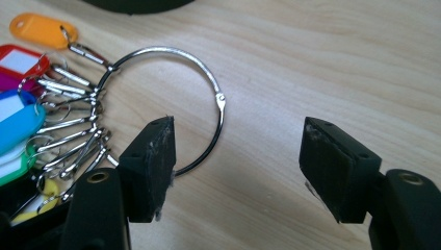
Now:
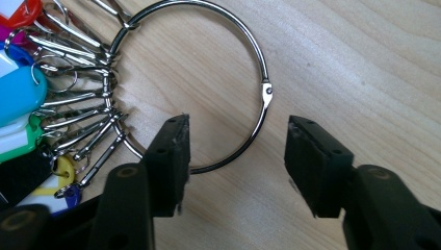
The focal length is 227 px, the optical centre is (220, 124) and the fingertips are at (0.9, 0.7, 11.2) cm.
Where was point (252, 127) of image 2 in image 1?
[215, 131]
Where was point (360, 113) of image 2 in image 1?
[301, 107]
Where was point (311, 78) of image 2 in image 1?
[254, 88]
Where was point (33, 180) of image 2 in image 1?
[18, 204]
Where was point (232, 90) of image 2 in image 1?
[194, 105]
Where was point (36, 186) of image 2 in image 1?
[20, 211]
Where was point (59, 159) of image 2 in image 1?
[47, 181]
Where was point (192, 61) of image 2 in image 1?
[161, 89]
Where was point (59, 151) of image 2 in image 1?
[47, 169]
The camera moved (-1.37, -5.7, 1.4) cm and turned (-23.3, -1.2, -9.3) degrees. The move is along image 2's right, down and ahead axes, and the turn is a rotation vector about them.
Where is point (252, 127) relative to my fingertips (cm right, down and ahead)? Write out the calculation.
In image 1: (215, 131)
Lens distortion: small
Without the rotation = (215, 131) rotated by (23.3, 1.2, 9.3) degrees = (226, 34)
Disparity in y = 34 - 127 = -93 px
Pixels from centre = 34 - 124 = -90 px
Depth = (focal length * move down - pixels from centre * move ahead) / disparity = (227 * (-5.7) - (-90) * 1.4) / (-93) = (-1293.9 - (-126)) / (-93) = -1167.9 / (-93) = 12.6 cm
Right of the camera = (x - centre x) * depth / focal length = (252 - 220) * 12.6 / 227 = 1.8 cm
Down from the camera = (y - centre y) * depth / focal length = (127 - 124) * 12.6 / 227 = 0.2 cm
From the fingertips = (right, down, depth) - fingertips = (1.8, 0.2, 12.6) - (0.9, 0.7, 11.2) = (0.9, -0.5, 1.4) cm
Would closing now pinch that exact spot? maybe
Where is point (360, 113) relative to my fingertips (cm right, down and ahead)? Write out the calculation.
In image 1: (301, 107)
Lens distortion: small
Without the rotation = (301, 107) rotated by (23.3, 1.2, 9.3) degrees = (326, 22)
Disparity in y = 22 - 113 = -91 px
Pixels from centre = 22 - 124 = -102 px
Depth = (focal length * move down - pixels from centre * move ahead) / disparity = (227 * (-5.7) - (-102) * 1.4) / (-91) = (-1293.9 - (-142.8)) / (-91) = -1151.1 / (-91) = 12.6 cm
Right of the camera ≈ 7.9 cm
Down from the camera ≈ -0.7 cm
From the fingertips = (right, down, depth) - fingertips = (7.9, -0.7, 12.6) - (0.9, 0.7, 11.2) = (7.0, -1.4, 1.4) cm
Would closing now pinch that exact spot? no
